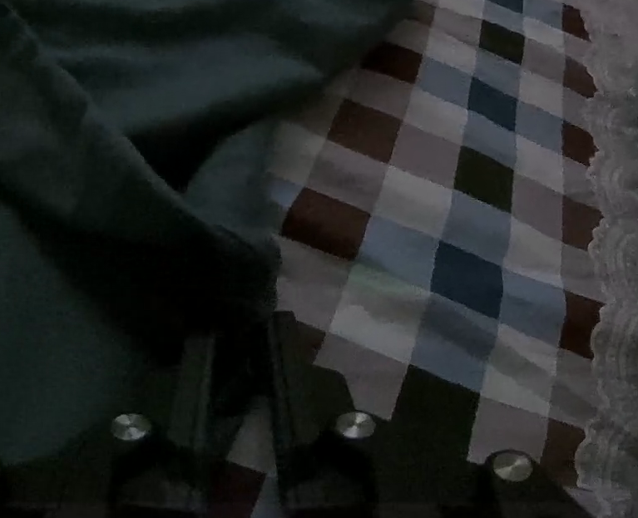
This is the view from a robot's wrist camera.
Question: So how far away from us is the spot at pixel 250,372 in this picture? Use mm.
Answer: The camera is 119 mm from the spot at pixel 250,372.

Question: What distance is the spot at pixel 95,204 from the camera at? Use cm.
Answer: Around 12.2 cm.

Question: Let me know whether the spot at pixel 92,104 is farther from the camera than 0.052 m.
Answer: yes

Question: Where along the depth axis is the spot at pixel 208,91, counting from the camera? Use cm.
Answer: It's 15.3 cm away.

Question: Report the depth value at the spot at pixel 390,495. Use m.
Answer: I'd say 0.069 m.

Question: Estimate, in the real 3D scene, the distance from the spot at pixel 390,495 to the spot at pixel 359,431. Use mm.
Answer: About 15 mm apart.

